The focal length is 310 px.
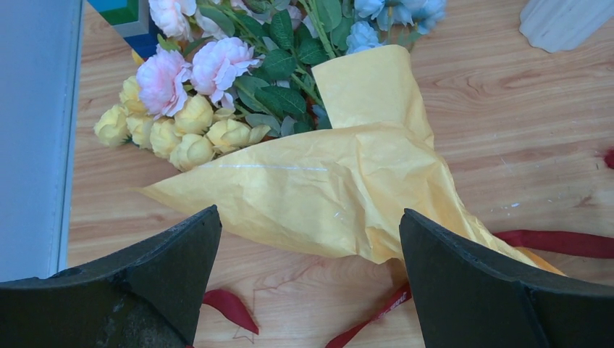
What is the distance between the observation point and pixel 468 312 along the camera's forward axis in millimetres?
85

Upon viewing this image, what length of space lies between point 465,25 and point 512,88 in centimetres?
10.6

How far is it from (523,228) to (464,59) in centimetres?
21.7

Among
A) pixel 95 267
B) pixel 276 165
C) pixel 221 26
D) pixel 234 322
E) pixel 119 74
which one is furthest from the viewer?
pixel 119 74

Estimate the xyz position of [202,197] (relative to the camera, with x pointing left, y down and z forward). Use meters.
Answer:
(0.094, 0.017, 0.266)

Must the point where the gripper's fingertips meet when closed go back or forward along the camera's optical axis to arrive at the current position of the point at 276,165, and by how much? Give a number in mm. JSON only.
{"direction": "forward", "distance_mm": 102}

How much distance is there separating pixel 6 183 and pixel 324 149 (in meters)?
0.385

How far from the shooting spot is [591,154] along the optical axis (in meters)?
0.353

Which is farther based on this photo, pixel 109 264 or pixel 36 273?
pixel 36 273

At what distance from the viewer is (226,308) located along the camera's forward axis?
323 millimetres

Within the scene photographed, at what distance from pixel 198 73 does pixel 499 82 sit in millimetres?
353

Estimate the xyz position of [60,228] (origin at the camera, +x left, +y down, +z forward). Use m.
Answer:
(0.337, 0.068, 0.413)

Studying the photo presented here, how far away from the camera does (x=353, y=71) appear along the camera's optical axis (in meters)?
0.277

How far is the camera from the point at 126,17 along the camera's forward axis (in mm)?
333

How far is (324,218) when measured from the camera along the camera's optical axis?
0.250 meters

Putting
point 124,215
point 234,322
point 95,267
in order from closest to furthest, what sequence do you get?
point 95,267, point 234,322, point 124,215

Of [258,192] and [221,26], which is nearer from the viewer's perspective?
[258,192]

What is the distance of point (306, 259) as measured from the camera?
0.345m

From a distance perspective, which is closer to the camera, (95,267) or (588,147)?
(95,267)

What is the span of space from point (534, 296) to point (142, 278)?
0.089 meters

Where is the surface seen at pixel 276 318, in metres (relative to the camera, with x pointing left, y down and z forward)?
(0.038, 0.150, 0.331)

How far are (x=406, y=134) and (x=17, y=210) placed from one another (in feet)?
1.481

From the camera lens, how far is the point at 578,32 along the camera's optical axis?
1.161ft

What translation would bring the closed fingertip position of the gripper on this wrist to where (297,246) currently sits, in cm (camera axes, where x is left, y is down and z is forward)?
(1.2, 4.1, 11.6)

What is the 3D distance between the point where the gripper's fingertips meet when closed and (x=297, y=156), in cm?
10.5

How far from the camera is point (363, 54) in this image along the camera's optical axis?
11.06 inches

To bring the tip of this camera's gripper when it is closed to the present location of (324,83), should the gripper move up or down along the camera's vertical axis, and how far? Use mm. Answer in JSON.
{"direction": "up", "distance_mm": 99}
